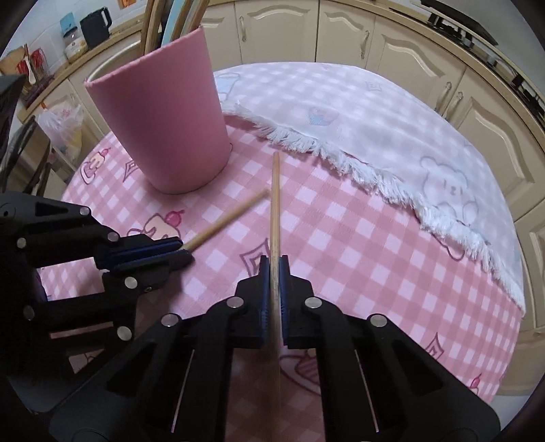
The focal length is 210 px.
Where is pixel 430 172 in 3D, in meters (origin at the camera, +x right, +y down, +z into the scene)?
(0.142, -0.033, 0.151)

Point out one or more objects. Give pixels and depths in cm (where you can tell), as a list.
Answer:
- tall pink holder cup (163, 122): 9.8 cm
- black kettle (95, 22)
- plastic bag (64, 125)
- white fringed cloth (340, 112): 18.8 cm
- pink checked tablecloth (374, 255): 12.7 cm
- wooden chopstick (228, 219): 14.0 cm

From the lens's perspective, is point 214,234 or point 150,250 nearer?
point 150,250

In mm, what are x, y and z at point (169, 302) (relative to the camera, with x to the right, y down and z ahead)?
(-69, 62, 117)

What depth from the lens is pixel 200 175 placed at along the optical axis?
0.482 feet

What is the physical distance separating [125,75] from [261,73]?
21.4 centimetres

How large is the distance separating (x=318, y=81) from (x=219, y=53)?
87.7cm

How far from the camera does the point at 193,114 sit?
0.356 feet

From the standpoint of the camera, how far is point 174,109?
0.10 metres

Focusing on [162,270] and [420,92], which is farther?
[420,92]

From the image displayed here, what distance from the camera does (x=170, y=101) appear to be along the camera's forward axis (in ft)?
0.30

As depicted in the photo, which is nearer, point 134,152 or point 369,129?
point 134,152

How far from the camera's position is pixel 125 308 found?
7.3 centimetres

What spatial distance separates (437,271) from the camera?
11.6cm

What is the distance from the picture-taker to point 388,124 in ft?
0.59

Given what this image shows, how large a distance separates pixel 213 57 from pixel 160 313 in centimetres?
107.3

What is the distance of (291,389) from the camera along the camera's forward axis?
0.09 m

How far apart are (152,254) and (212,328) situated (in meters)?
0.07
